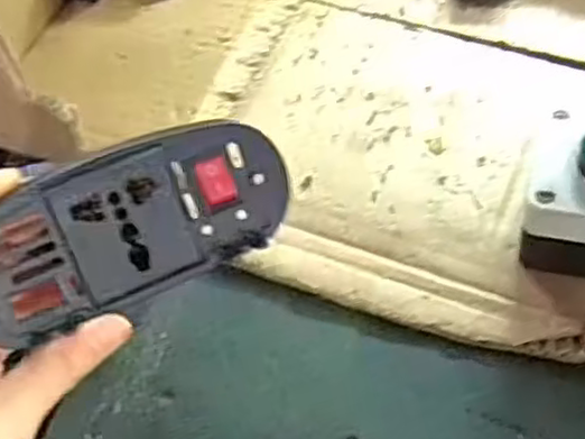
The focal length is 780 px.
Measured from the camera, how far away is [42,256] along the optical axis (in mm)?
254

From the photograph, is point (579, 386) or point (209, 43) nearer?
point (579, 386)

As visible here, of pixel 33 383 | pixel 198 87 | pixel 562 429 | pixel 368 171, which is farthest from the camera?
pixel 198 87

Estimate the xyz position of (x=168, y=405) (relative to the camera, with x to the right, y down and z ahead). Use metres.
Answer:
(-0.058, 0.088, 0.368)

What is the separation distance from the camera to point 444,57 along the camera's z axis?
0.477m

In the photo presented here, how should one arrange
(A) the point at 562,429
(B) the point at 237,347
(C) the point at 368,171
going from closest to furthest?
(A) the point at 562,429, (B) the point at 237,347, (C) the point at 368,171

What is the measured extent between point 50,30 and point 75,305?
32.7 cm

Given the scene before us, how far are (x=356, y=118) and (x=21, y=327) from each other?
0.257 m

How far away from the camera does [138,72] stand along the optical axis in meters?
0.492

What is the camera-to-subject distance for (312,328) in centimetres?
38.6

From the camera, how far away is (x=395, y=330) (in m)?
0.380

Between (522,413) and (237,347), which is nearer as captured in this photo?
(522,413)

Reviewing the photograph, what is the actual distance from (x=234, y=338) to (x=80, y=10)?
0.277m

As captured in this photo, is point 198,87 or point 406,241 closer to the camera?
point 406,241

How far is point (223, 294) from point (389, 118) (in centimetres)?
14.3

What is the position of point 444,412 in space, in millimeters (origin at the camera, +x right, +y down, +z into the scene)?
(70, 89, 353)

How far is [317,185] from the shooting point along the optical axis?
42.8 centimetres

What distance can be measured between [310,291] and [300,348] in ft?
0.102

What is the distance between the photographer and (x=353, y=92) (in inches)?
18.38

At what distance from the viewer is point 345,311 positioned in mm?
388

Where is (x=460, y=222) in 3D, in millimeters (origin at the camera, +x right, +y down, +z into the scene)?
(89, 2, 409)

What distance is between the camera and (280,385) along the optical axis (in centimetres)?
37.0

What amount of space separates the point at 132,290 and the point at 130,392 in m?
0.128
